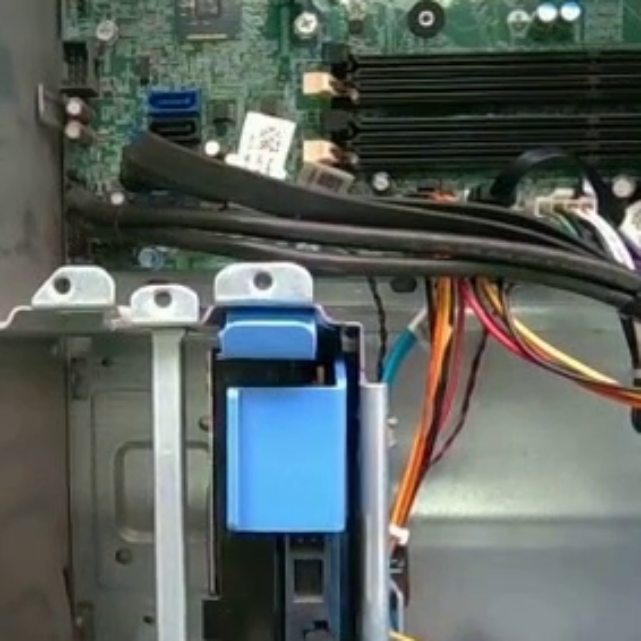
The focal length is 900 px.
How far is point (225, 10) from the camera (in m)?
0.291
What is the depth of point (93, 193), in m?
0.296
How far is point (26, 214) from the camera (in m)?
0.264
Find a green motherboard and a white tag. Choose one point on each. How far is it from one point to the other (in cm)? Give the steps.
Green motherboard: at (171, 5), depth ≈ 29.2 cm
White tag: at (266, 137), depth ≈ 29.1 cm
Offset in the image plane ≈ 5.4 cm
Depth offset = 29.2 − 29.1 = 0.1 cm
Straight-line distance = √(offset in the image plane² + depth offset²) = √(5.4² + 0.1²) = 5.4 cm
